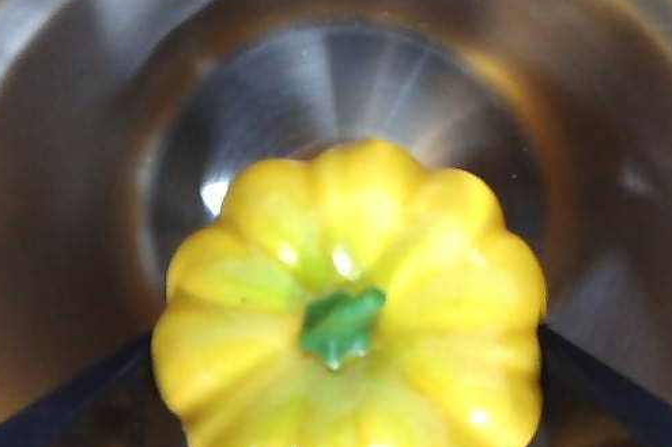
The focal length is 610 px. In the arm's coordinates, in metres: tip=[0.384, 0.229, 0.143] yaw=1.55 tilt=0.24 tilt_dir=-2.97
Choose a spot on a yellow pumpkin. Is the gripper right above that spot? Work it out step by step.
Yellow pumpkin: pixel (347, 343)
Going straight down, the gripper lands at: (349, 350)
Offset right in the picture ≈ 0.000 m
Offset up in the picture ≈ 0.010 m
Picture right, in the arm's axes = (cos(yaw), sin(yaw)) = (cos(1.55), sin(1.55)) = (0.021, 1.000)
Picture up, in the arm's axes = (-sin(yaw), cos(yaw)) = (-1.000, 0.021)
Move = offset right · picture right + offset up · picture up = 0.000 · (0.021, 1.000) + 0.010 · (-1.000, 0.021) = (-0.010, 0.000) m
New position = tip + move = (0.384, 0.229) + (-0.010, 0.000) = (0.374, 0.229) m
Length of the move = √((-0.010)² + 0.000²) = 0.010 m
Lined up (within 0.02 m)? 0.010 < 0.02, so yes
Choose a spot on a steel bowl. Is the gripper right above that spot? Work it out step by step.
Steel bowl: pixel (63, 150)
Going straight down, the gripper lands at: (349, 350)
Offset right in the picture ≈ -0.068 m
Offset up in the picture ≈ 0.038 m
Picture right, in the arm's axes = (cos(yaw), sin(yaw)) = (cos(1.55), sin(1.55)) = (0.021, 1.000)
Picture up, in the arm's axes = (-sin(yaw), cos(yaw)) = (-1.000, 0.021)
Move = offset right · picture right + offset up · picture up = -0.068 · (0.021, 1.000) + 0.038 · (-1.000, 0.021) = (-0.039, -0.067) m
New position = tip + move = (0.384, 0.229) + (-0.039, -0.067) = (0.345, 0.162) m
Length of the move = √((-0.039)² + (-0.067)²) = 0.078 m
Lined up (within 0.02 m)? 0.078 ≥ 0.02, so no
